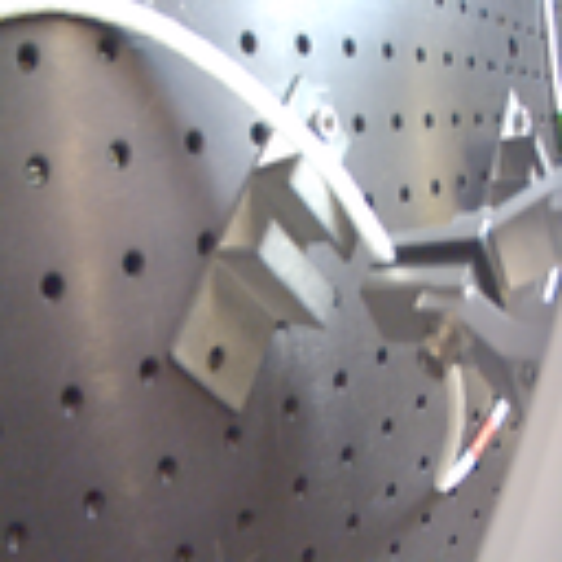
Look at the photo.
Operator: What distance is the surface at (116, 331) from the camera at? (Unit: mm) No need to be exact.
Robot: About 125 mm
Operator: Estimate the camera's range to the surface at (212, 133). (Unit: mm) No need to be exact.
Robot: About 142 mm
Operator: Depth reading at the surface at (212, 480)? (Unit: mm) No need to be exact.
Robot: About 144 mm
Operator: Would you say the surface at (195, 256) sits under 300 mm away from the camera? Yes or no?
Robot: Yes
Operator: Distance from the surface at (445, 37) to the surface at (116, 331)? (Unit: mm) No need to be exact.
Robot: About 193 mm
Operator: The surface at (445, 37) — depth? (Unit: mm) No need to be exact.
Robot: About 218 mm
